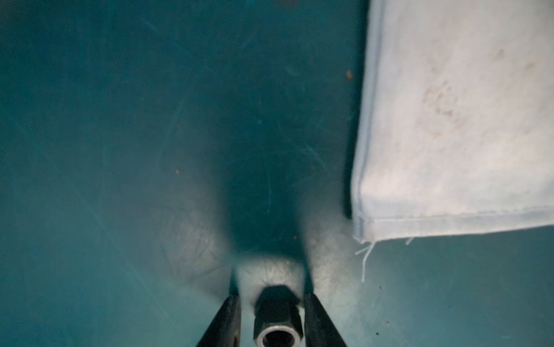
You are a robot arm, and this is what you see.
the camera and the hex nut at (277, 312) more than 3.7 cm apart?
Yes
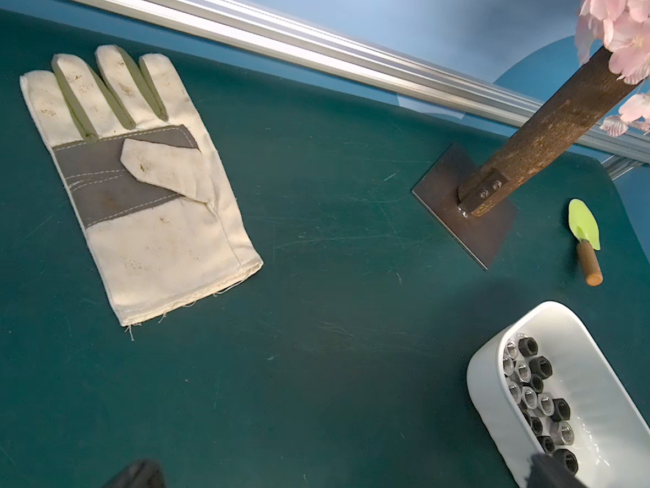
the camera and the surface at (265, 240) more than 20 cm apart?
Yes
